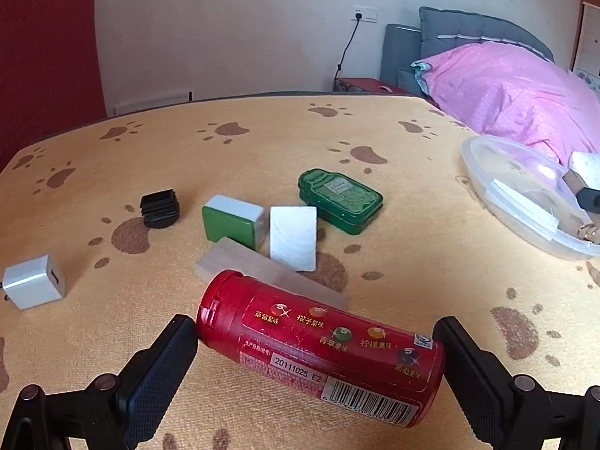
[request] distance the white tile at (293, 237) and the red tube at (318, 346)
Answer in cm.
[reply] The distance is about 10.8 cm.
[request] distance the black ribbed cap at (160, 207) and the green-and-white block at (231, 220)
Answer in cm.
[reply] The distance is about 6.2 cm.
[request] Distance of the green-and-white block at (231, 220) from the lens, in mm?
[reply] I'd say 191 mm.
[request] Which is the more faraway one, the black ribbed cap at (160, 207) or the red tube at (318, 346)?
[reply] That would be the black ribbed cap.
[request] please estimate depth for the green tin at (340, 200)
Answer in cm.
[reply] I'd estimate 22.9 cm.
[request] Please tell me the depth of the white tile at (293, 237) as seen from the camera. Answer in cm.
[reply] Somewhere near 19.7 cm.
